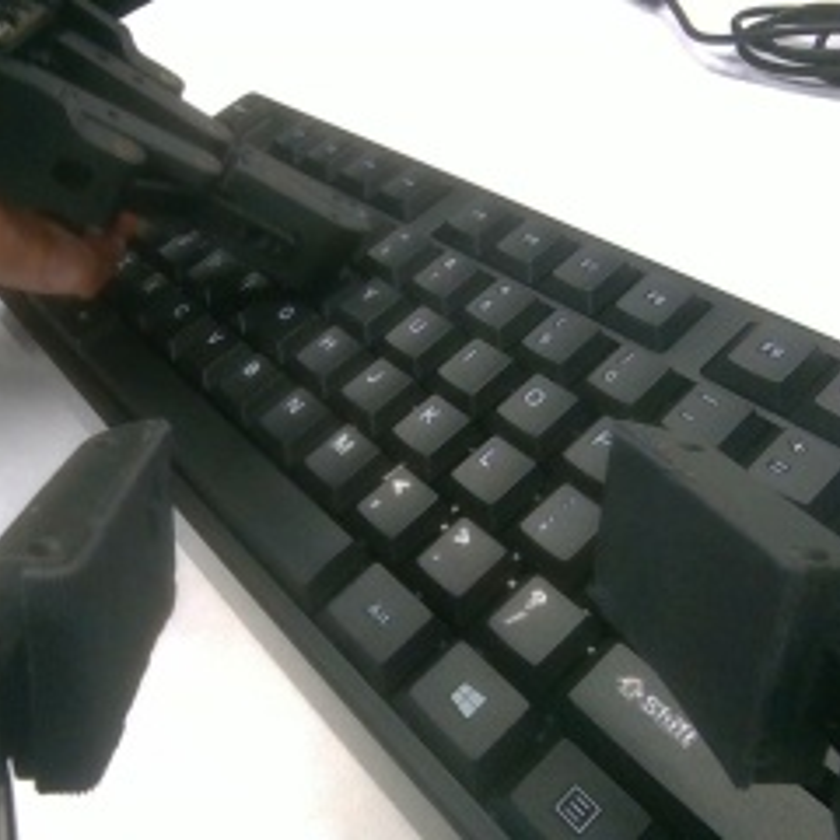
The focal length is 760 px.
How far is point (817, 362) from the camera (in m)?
0.156
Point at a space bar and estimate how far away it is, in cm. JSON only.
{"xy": [285, 530], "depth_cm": 16.6}
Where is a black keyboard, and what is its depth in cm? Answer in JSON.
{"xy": [393, 407], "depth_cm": 17.9}
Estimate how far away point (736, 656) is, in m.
0.071
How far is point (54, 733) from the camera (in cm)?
6.8
